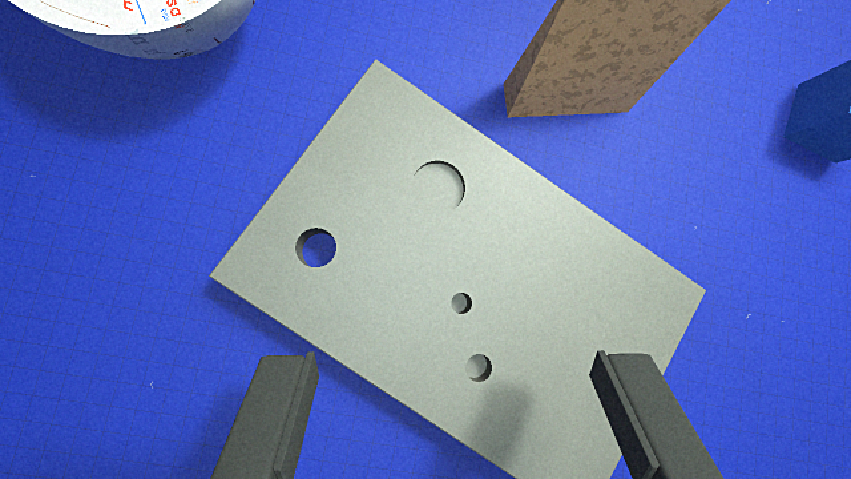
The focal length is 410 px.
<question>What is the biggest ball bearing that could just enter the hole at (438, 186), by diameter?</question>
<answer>Approx. 2.2 centimetres.</answer>
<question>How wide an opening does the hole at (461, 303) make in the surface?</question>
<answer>Approx. 0.8 centimetres.</answer>
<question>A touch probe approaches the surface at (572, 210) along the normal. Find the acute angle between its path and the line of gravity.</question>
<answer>Approx. 0 degrees.</answer>
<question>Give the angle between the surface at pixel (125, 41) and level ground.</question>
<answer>Approx. 84 degrees.</answer>
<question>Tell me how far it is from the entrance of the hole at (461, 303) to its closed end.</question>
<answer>Approx. 0.9 centimetres.</answer>
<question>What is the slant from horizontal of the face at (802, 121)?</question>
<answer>Approx. 90 degrees.</answer>
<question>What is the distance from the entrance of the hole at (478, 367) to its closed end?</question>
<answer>Approx. 0.8 centimetres.</answer>
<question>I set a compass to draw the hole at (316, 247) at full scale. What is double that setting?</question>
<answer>Approx. 1.5 centimetres.</answer>
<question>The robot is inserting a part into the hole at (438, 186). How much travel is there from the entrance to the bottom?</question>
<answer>Approx. 0.4 centimetres.</answer>
